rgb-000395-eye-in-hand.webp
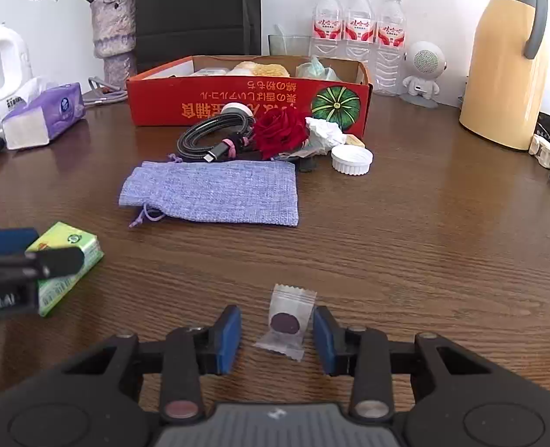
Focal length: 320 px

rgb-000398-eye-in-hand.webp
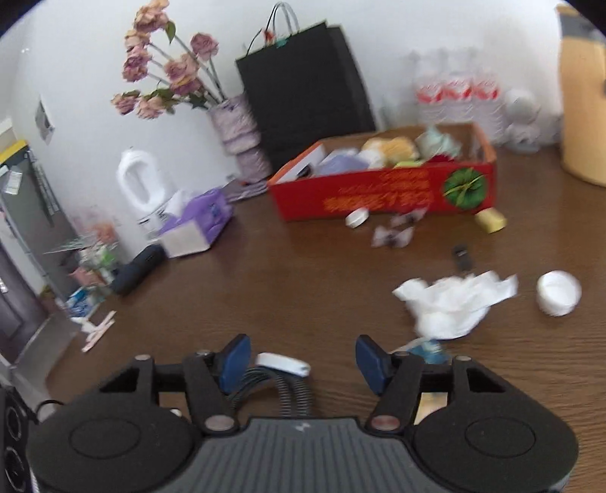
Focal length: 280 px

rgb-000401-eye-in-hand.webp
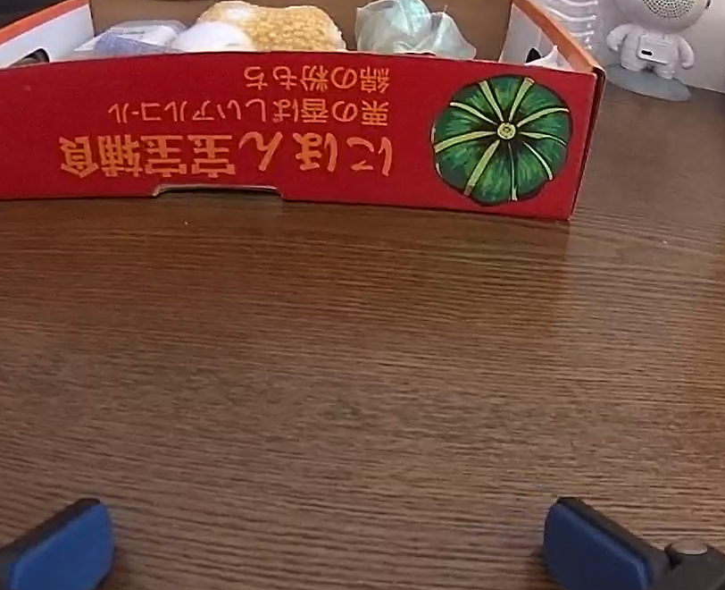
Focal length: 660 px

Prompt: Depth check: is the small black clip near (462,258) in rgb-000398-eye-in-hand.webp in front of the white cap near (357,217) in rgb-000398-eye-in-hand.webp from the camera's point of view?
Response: Yes.

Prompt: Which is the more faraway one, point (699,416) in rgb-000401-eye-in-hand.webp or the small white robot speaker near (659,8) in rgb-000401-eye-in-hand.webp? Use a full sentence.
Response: Out of point (699,416) in rgb-000401-eye-in-hand.webp and the small white robot speaker near (659,8) in rgb-000401-eye-in-hand.webp, the one further from the camera is the small white robot speaker near (659,8) in rgb-000401-eye-in-hand.webp.

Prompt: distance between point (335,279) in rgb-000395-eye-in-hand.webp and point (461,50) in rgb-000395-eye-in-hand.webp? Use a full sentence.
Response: Between point (335,279) in rgb-000395-eye-in-hand.webp and point (461,50) in rgb-000395-eye-in-hand.webp, the distance is 631 millimetres.

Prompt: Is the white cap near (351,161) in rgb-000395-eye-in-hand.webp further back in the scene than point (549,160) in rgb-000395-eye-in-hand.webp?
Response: No.

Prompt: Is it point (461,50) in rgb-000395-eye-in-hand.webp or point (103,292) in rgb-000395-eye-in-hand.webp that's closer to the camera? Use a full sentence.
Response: Of point (461,50) in rgb-000395-eye-in-hand.webp and point (103,292) in rgb-000395-eye-in-hand.webp, the one in front from the camera's view is point (103,292) in rgb-000395-eye-in-hand.webp.

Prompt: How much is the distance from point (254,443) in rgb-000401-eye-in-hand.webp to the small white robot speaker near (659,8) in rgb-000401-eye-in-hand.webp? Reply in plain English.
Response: Straight-line distance, point (254,443) in rgb-000401-eye-in-hand.webp to the small white robot speaker near (659,8) in rgb-000401-eye-in-hand.webp: 478 millimetres.

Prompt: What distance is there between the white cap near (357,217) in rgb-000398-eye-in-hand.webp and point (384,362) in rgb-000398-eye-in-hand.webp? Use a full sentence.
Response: The straight-line distance between the white cap near (357,217) in rgb-000398-eye-in-hand.webp and point (384,362) in rgb-000398-eye-in-hand.webp is 298 millimetres.

